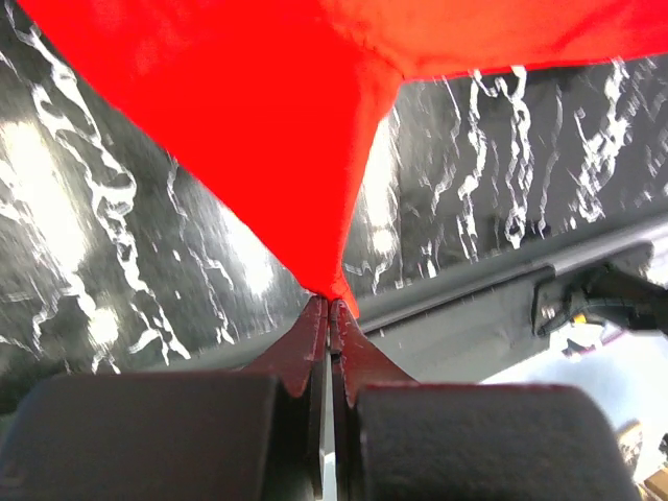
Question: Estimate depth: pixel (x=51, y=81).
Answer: 21.9 centimeters.

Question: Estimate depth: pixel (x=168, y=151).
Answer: 25.3 centimeters.

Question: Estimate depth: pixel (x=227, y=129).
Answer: 25.7 centimeters.

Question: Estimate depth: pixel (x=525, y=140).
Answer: 37.5 centimeters.

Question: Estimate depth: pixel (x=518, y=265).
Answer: 44.1 centimeters.

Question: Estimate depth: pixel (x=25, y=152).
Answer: 22.5 centimeters.

